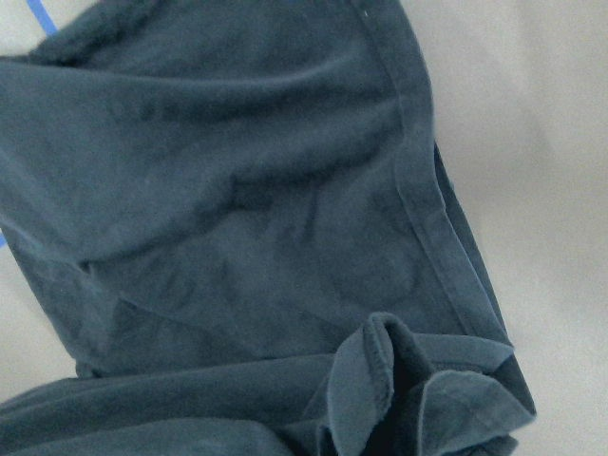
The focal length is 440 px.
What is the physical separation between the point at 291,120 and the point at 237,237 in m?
0.089

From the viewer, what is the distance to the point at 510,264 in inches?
10.76

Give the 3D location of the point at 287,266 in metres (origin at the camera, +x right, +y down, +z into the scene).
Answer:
(-0.012, 0.027, 0.296)

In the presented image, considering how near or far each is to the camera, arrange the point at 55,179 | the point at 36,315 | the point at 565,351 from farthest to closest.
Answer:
the point at 36,315
the point at 55,179
the point at 565,351

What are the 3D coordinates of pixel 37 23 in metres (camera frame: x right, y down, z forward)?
(-0.181, -0.137, 0.295)

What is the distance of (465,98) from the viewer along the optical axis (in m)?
0.249

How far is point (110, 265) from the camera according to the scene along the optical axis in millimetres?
336

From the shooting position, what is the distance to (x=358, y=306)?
28.7 centimetres

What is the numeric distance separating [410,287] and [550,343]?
100 millimetres

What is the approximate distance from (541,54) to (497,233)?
10.3cm

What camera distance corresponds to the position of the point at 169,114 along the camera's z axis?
0.943 feet

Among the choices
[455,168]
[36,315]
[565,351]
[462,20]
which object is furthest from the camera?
[36,315]

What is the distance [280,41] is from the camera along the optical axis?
0.255 metres

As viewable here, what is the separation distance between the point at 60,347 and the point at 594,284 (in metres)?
0.423

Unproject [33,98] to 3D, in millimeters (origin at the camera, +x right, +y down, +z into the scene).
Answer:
(-193, -91, 312)

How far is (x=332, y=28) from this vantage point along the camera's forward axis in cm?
24.8

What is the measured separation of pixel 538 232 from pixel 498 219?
0.024 metres

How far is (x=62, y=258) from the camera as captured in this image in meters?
0.347

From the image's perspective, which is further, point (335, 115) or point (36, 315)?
point (36, 315)

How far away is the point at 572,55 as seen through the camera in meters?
0.231

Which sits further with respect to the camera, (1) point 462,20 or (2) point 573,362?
(2) point 573,362

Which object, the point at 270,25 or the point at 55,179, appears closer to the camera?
the point at 270,25

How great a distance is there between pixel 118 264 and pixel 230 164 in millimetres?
127
